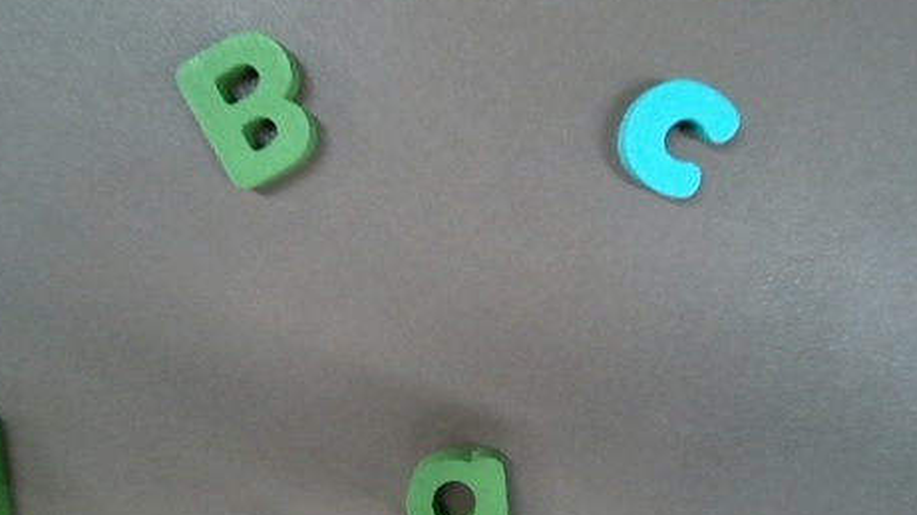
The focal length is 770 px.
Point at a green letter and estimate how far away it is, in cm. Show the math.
Position in the image: (237, 124)
Opposite edges: (219, 42), (288, 171)
Size in the image = √((288 - 219)² + (171 - 42)²) = 146 px
True size ≈ 3.2 cm
Depth = focal length · true size / size in the image = 770 · 3.2 / 146 = 16.9 cm
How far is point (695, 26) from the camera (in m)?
0.170
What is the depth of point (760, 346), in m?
0.181
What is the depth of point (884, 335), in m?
0.179
